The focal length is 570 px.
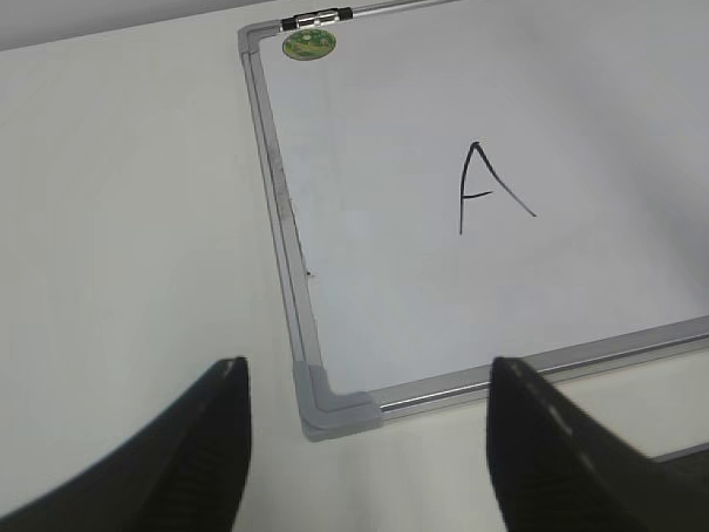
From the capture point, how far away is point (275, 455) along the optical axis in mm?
341

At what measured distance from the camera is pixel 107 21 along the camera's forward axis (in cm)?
64.4

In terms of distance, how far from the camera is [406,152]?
477 mm

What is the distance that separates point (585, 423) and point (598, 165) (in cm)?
40.7

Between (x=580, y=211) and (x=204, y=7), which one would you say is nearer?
(x=580, y=211)

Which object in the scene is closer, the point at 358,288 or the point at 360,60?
the point at 358,288

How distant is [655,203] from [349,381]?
26.3 centimetres

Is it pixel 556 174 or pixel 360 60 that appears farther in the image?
pixel 360 60

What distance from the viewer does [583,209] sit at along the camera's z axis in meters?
0.43

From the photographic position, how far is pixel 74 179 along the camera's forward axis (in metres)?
0.49

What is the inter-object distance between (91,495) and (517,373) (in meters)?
0.07

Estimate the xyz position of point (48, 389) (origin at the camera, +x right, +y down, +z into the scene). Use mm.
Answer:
(-196, 79, 373)

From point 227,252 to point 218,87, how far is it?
20.4 centimetres

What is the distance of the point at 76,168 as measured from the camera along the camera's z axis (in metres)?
0.49

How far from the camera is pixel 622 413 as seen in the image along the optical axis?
345 millimetres

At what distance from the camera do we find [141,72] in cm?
57.1

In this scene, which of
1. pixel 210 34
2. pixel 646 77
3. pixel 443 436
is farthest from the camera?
pixel 210 34

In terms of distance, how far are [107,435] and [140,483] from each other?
0.31 metres

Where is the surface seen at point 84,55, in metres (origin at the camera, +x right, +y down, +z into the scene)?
(-0.280, -0.219, 0.594)

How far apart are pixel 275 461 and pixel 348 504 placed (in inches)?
1.91

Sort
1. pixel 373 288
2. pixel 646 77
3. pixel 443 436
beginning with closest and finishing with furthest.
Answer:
pixel 443 436
pixel 373 288
pixel 646 77

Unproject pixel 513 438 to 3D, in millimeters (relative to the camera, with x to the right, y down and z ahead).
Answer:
(28, 31, 104)

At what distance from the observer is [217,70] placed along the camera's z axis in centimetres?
56.6
